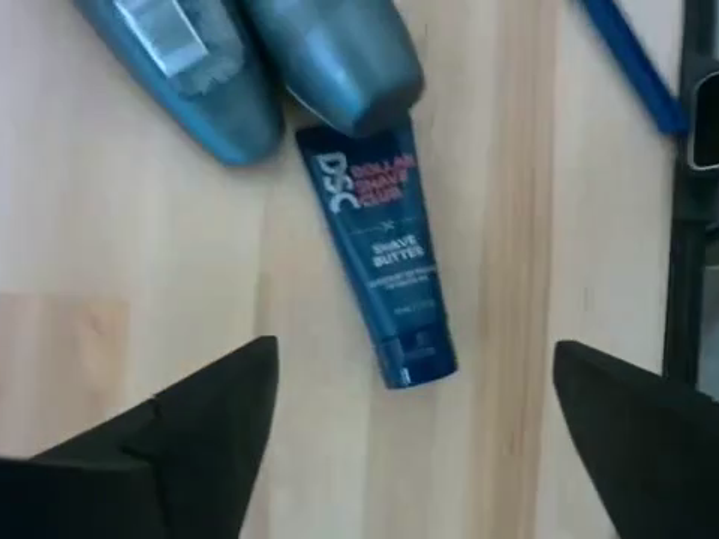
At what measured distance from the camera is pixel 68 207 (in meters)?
0.177

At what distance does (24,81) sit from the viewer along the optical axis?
175mm

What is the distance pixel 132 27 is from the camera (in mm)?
154

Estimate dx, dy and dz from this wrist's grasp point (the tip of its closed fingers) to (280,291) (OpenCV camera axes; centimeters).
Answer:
(-4.5, -1.1, 8.5)

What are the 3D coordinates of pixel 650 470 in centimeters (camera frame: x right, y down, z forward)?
(4.6, 3.2, 7.4)

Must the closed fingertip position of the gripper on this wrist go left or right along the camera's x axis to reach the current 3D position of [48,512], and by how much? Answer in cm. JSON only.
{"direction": "left", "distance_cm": 4.0}

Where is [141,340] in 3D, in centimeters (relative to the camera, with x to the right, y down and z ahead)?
(-8.1, 2.6, 18.2)

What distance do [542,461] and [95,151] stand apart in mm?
227

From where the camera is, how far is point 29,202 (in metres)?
0.174

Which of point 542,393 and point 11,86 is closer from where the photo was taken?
point 11,86

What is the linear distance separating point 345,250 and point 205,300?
0.057 metres

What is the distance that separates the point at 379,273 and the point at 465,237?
0.053 meters

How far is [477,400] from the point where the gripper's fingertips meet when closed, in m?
0.116

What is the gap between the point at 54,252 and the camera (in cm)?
17.6

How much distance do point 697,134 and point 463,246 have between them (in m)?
0.125

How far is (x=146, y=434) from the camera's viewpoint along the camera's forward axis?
2.48 inches

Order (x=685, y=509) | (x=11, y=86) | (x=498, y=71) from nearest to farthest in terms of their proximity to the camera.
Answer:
(x=685, y=509) < (x=11, y=86) < (x=498, y=71)

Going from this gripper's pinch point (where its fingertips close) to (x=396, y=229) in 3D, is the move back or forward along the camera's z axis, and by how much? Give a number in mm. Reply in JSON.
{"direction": "forward", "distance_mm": 74}

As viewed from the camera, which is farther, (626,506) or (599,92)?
(599,92)

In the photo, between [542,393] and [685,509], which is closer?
[685,509]

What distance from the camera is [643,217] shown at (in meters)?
0.234

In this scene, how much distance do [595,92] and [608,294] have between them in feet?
0.320

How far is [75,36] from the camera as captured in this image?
179 millimetres

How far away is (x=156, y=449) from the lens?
0.060m

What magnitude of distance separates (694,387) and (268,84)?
0.246 m

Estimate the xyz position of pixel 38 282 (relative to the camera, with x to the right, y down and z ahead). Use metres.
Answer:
(-0.114, 0.005, 0.174)

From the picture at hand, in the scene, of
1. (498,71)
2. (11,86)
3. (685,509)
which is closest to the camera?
(685,509)
